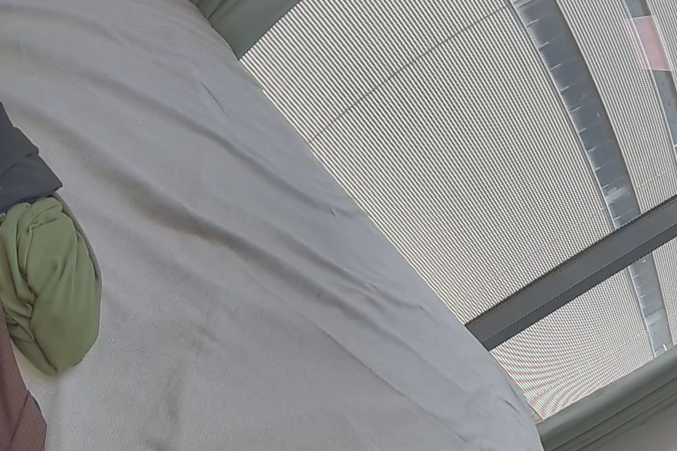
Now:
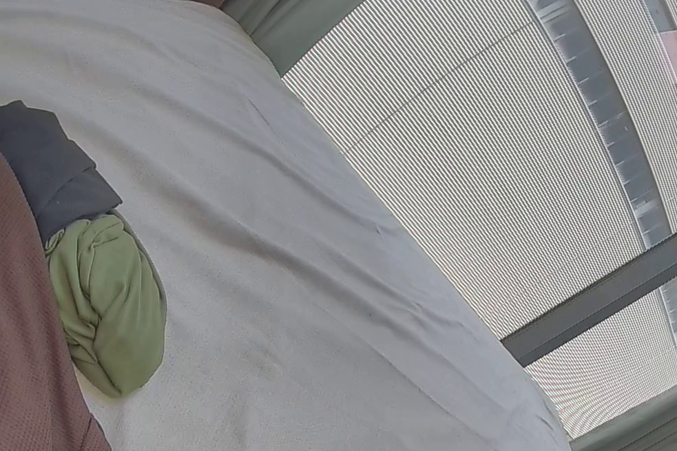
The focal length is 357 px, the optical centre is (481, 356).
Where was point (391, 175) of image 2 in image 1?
[350, 158]
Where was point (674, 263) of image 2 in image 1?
[638, 245]
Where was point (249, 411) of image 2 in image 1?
[185, 389]
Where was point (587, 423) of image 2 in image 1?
[555, 405]
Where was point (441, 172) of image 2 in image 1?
[401, 154]
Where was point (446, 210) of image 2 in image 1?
[407, 192]
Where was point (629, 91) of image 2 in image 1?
[593, 72]
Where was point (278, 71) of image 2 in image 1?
[235, 54]
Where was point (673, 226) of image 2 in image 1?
[642, 212]
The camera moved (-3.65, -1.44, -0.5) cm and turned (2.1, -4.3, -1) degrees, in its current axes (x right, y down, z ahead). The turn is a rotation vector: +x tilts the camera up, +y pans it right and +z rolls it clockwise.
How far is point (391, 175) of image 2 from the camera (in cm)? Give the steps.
Same point in image 1: (350, 158)
Lens distortion: too large to triangulate
Depth by eye ~ 109.9 cm
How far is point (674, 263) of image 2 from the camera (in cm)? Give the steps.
Same point in image 1: (638, 245)
Lens distortion: too large to triangulate
Depth by eye ~ 137.0 cm
